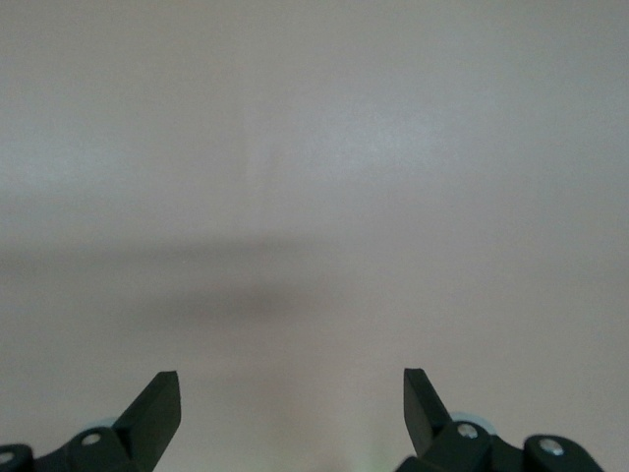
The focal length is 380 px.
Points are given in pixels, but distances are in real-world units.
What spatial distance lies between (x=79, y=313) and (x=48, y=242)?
12.5cm

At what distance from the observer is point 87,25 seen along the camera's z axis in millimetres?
561

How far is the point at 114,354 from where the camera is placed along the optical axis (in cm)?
63.9

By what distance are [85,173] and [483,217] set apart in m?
0.63

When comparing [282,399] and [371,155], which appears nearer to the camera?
[371,155]

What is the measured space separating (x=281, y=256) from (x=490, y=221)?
1.114ft

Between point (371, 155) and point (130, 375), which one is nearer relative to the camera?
point (371, 155)

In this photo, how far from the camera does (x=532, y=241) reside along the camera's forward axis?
2.002 ft

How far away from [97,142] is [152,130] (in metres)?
0.09

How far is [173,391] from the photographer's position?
147mm

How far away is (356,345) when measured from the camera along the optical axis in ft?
2.09

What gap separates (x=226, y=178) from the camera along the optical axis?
595 mm

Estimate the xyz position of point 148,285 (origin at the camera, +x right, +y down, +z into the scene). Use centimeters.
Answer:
(-27.6, 7.9, 62.1)

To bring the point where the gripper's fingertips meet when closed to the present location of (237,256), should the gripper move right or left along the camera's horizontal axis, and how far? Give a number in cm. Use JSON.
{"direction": "left", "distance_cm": 11.8}

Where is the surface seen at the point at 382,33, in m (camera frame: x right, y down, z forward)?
(0.098, -0.303, 0.563)

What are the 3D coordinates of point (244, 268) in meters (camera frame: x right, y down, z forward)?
(-0.118, 0.051, 0.617)

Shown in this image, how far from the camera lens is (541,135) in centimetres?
58.5

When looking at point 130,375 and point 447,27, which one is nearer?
point 447,27

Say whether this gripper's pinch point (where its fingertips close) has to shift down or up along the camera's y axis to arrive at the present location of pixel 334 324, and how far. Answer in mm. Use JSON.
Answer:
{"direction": "down", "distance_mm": 85}

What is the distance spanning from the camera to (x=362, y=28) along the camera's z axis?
561 millimetres

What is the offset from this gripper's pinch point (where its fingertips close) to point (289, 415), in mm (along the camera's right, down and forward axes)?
(-37, 249, 493)

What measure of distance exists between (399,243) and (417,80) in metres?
0.25

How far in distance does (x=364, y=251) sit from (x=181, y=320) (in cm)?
32.3

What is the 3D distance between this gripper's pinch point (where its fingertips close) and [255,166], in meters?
0.47

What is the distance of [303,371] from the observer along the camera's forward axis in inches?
25.36
